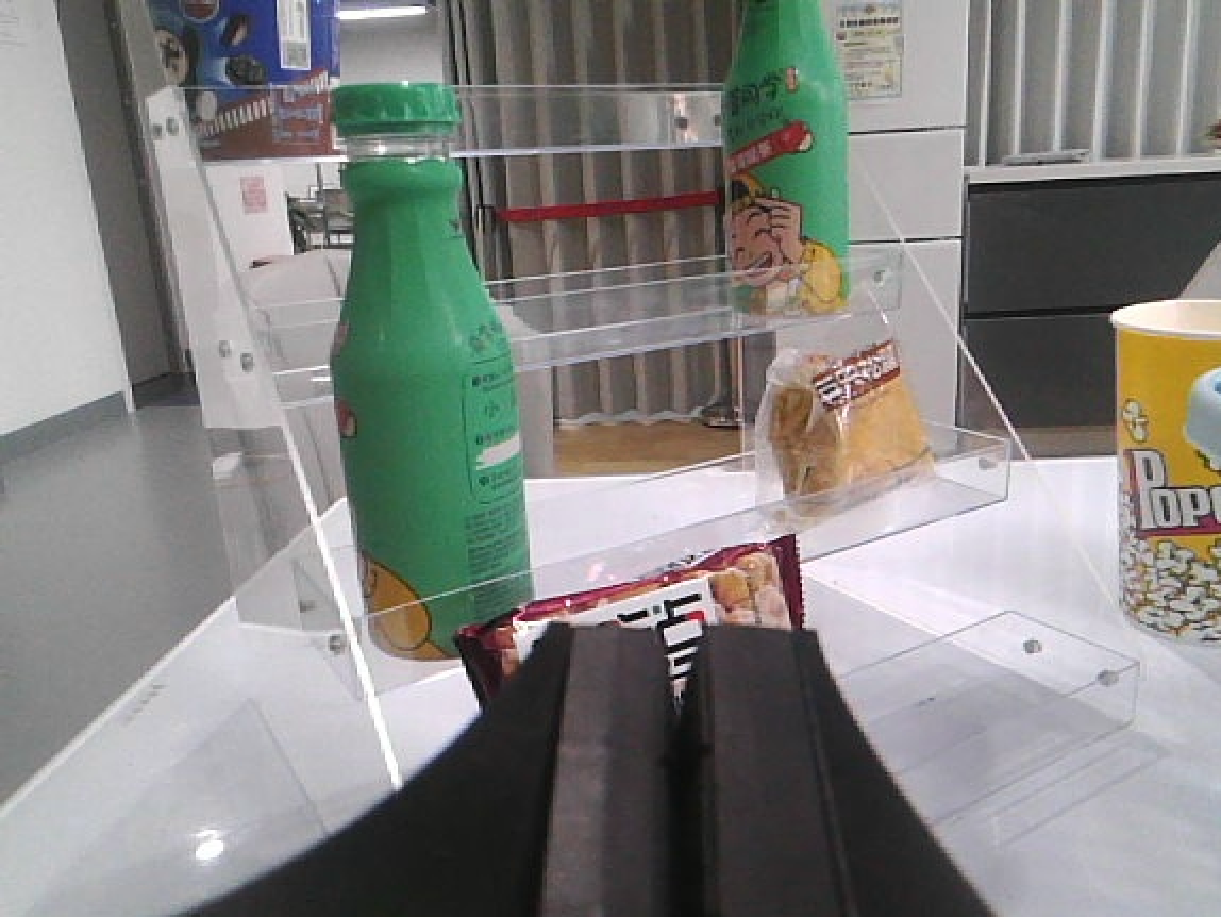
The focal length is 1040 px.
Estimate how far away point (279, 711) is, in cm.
56.6
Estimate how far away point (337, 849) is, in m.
0.073
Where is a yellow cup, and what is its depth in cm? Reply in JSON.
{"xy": [1179, 498], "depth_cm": 56.6}
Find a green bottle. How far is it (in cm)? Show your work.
Position in the image: (422, 371)
Edges: (394, 83), (451, 657)
Size in pixels = sqrt((451 - 394)^2 + (657 - 83)^2) = 577 px
Real size: about 19.9 cm
Distance from the camera = focal length * real size / size in pixels = 1040 * 19.9 / 577 = 35.9 cm
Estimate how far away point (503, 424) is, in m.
0.382
